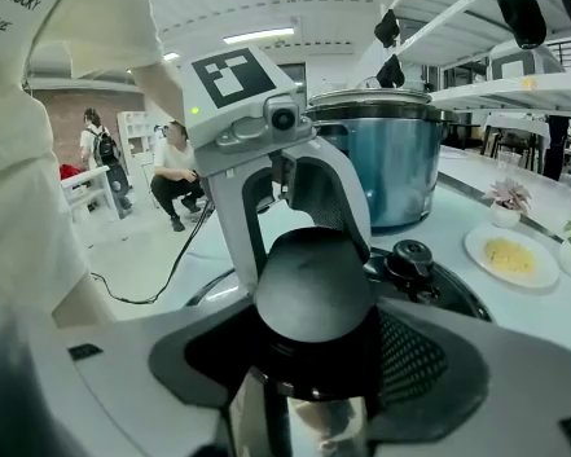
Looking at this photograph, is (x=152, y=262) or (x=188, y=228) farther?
(x=188, y=228)

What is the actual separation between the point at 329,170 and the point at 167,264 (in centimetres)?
170.8

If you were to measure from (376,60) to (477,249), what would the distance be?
16.611 feet

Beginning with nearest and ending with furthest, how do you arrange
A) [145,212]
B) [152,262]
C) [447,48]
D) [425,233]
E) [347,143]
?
[347,143]
[425,233]
[447,48]
[152,262]
[145,212]

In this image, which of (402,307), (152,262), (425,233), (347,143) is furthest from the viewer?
(152,262)

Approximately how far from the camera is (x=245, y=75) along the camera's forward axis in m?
0.130

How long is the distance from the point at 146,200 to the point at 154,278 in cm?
269.1

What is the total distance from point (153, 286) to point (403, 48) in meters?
2.469

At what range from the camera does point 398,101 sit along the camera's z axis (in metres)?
0.192

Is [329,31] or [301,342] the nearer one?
[301,342]

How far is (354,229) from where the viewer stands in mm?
136

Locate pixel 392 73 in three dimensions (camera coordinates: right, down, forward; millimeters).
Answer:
(793, -1190, 1076)

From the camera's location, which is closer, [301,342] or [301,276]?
[301,342]

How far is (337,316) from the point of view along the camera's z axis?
0.079 metres

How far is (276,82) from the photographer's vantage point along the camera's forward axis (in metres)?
0.136

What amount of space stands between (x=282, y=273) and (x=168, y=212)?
2389 millimetres

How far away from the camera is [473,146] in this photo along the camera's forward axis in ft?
5.106

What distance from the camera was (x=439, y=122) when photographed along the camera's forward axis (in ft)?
0.640

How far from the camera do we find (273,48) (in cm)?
359.0

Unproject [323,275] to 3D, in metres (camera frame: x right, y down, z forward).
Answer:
(0.018, 0.024, 0.097)

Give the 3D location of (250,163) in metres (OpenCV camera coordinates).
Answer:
(-0.028, -0.050, 0.149)

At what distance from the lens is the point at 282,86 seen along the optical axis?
13.6 centimetres

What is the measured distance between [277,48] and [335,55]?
142.5 centimetres
